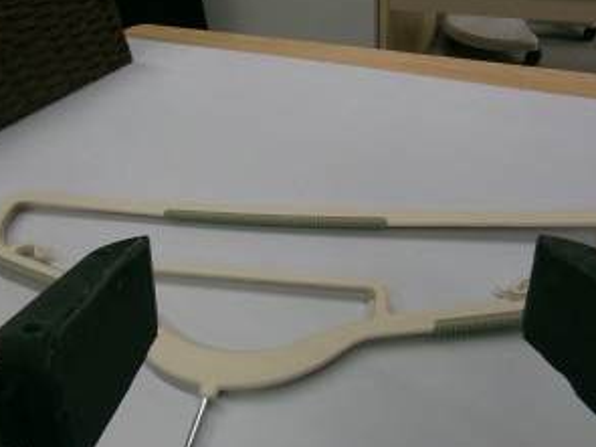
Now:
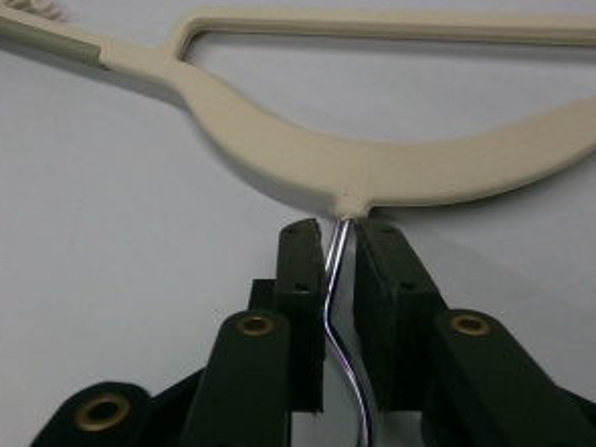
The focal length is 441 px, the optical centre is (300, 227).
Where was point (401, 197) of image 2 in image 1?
[238, 383]
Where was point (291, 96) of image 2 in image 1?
[190, 318]
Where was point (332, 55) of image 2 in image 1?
[217, 292]
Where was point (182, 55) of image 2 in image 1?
hidden
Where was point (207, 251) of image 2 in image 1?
[126, 419]
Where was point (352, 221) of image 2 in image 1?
[209, 399]
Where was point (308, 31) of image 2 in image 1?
[205, 276]
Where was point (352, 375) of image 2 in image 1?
out of view
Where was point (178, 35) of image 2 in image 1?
hidden
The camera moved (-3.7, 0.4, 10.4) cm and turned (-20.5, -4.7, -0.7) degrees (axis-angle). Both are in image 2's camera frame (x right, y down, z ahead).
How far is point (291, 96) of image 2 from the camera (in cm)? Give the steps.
In image 1: (190, 318)
Lens distortion: small
With the camera's turn undone = (190, 318) rotated by (20.5, 4.7, 0.7) degrees = (229, 157)
Parallax in x = 229 - 291 = -62 px
Pixels from centre = 229 - 300 = -71 px
Depth = (focal length * move right - pixels from centre * move ahead) / parallax = (441 * (-3.7) - (-71) * 10.4) / (-62) = (-1631.7 - (-738.4)) / (-62) = -893.3 / (-62) = 14.4 cm
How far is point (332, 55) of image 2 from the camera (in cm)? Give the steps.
In image 1: (217, 292)
Lens distortion: small
With the camera's turn undone = (217, 292) rotated by (20.5, 4.7, 0.7) degrees = (254, 132)
Parallax in x = 254 - 332 = -78 px
Pixels from centre = 254 - 300 = -46 px
Depth = (focal length * move right - pixels from centre * move ahead) / parallax = (441 * (-3.7) - (-46) * 10.4) / (-78) = (-1631.7 - (-478.4)) / (-78) = -1153.3 / (-78) = 14.8 cm
